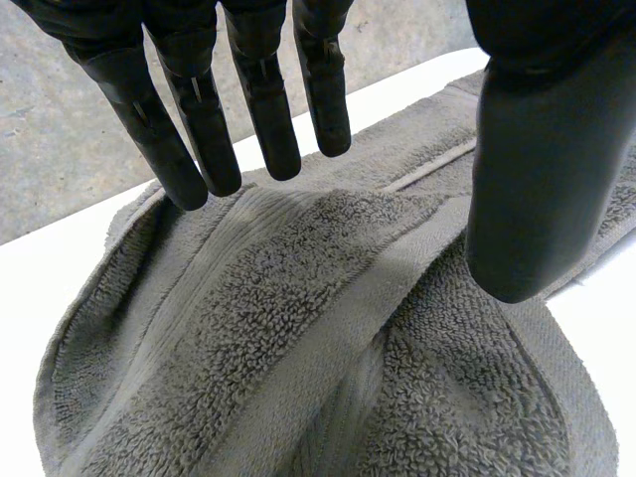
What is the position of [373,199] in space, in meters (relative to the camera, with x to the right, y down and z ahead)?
(0.024, -0.019, 0.173)

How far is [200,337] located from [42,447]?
0.314 feet

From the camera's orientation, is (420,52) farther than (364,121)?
Yes

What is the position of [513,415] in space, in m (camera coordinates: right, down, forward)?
(0.048, 0.043, 0.096)

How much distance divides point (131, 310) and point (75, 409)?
0.161ft

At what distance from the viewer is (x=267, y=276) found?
13.8cm

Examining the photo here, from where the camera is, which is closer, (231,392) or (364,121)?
(231,392)

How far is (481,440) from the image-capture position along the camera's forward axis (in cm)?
9.1

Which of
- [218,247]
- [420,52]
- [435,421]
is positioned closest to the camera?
[435,421]

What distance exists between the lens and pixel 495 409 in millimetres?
101

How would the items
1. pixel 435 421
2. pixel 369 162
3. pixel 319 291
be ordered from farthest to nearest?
pixel 369 162 > pixel 319 291 > pixel 435 421

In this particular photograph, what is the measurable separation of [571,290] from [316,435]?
0.406 ft

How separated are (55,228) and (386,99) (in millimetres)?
507

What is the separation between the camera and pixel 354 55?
0.735 m

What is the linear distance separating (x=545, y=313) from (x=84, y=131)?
59.7 cm

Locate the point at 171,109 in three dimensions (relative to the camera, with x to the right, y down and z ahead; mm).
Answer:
(-225, -201, 591)

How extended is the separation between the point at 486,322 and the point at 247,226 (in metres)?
0.103

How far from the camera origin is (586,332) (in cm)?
14.2

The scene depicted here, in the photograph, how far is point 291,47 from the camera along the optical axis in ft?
2.179

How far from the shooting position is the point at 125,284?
8.01 inches

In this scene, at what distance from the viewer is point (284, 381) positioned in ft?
0.350

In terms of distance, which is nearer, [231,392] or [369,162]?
[231,392]

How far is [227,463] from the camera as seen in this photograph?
9.6 centimetres
